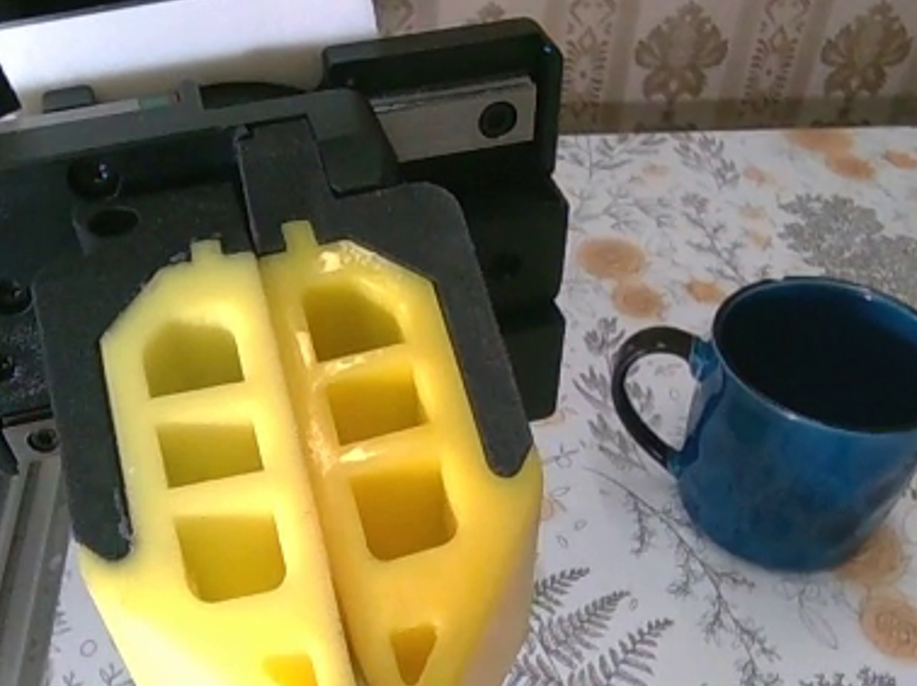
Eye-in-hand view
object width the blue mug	10 cm
